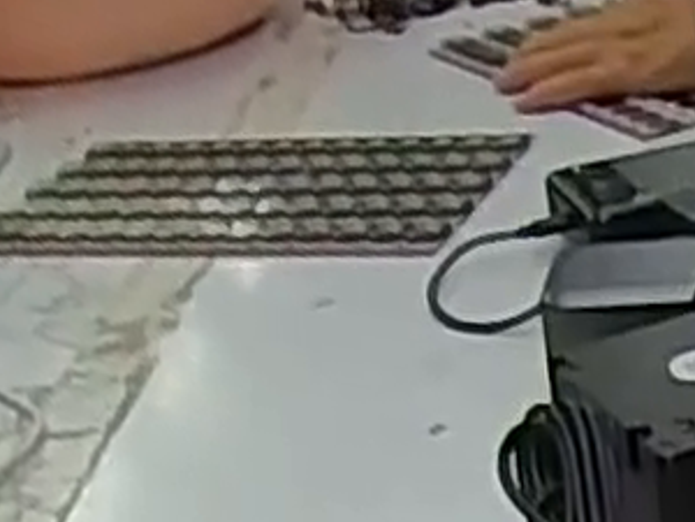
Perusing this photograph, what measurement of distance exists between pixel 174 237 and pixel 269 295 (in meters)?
0.11

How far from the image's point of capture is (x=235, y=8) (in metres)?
1.21

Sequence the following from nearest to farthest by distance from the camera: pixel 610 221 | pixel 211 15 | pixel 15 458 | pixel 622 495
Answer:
pixel 622 495
pixel 15 458
pixel 610 221
pixel 211 15

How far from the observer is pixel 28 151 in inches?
40.22

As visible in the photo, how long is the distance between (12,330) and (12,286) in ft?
0.19

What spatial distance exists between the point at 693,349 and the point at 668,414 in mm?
37

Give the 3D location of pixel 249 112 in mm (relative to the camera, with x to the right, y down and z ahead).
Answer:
(-59, -89, 1059)

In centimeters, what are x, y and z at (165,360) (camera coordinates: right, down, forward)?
(-7.3, 4.1, 72.1)

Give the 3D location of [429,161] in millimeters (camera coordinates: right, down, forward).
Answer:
(43, -51, 898)

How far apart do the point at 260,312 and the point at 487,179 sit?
0.566 feet

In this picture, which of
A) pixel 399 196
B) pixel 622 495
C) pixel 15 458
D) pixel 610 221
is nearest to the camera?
pixel 622 495

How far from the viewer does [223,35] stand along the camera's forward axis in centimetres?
121.4

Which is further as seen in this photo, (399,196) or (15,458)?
(399,196)

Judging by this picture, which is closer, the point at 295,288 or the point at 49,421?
the point at 49,421

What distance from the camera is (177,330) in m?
0.74

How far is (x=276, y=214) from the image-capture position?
859 millimetres

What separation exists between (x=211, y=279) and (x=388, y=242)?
0.267ft

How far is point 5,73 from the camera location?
1187 millimetres

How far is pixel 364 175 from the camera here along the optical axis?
2.927ft

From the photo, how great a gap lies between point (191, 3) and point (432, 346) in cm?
55.5

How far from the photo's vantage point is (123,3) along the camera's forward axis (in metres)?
1.16

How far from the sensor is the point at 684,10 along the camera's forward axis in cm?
92.4

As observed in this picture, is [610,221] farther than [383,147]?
No
